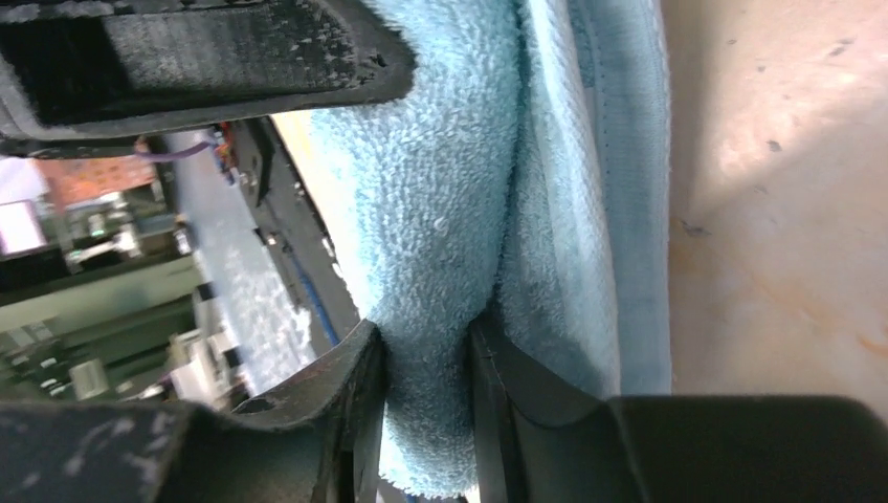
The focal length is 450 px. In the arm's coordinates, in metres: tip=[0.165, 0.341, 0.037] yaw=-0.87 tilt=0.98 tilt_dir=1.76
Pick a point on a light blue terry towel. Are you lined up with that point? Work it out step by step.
Light blue terry towel: pixel (501, 172)
Going straight down, the gripper lands at: (491, 292)
Offset right in the picture ≈ 0.027 m
Offset up in the picture ≈ 0.054 m
Picture right, in the arm's axes = (cos(yaw), sin(yaw)) = (cos(-0.87), sin(-0.87)) = (0.645, -0.764)
Picture up, in the arm's axes = (-sin(yaw), cos(yaw)) = (0.764, 0.645)
Move = offset right × picture right + offset up × picture up = 0.027 × (0.645, -0.764) + 0.054 × (0.764, 0.645) = (0.059, 0.014) m
New position = tip + move = (0.165, 0.341) + (0.059, 0.014) = (0.224, 0.355) m
Distance to move = √(0.059² + 0.014²) = 0.061 m
Lined up (within 0.02 m)? 0.061 ≥ 0.02, so no
